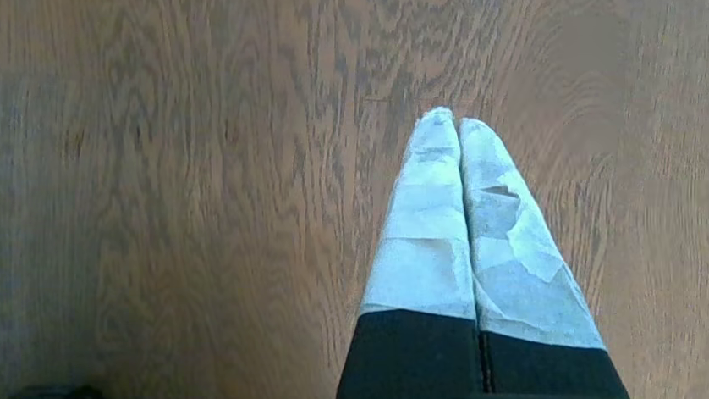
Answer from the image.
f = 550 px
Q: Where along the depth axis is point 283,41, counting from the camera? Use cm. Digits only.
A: 53
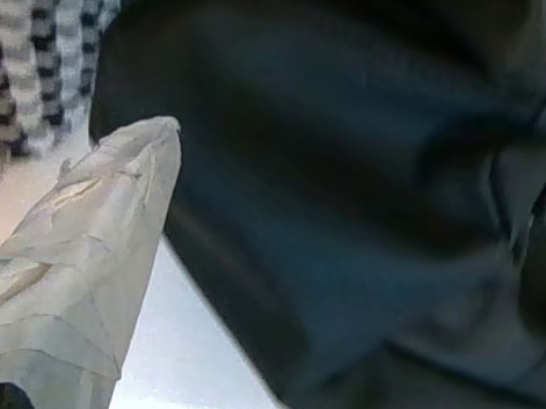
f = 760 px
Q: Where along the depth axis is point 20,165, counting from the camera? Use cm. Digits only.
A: 37
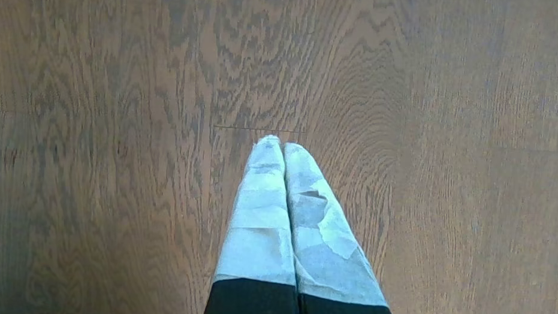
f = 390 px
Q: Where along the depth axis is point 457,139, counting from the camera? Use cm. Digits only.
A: 57
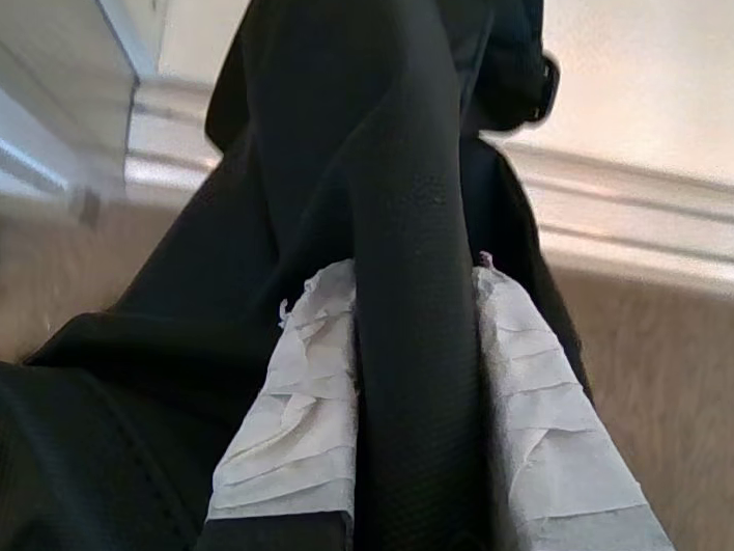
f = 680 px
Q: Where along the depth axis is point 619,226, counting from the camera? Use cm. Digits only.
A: 67
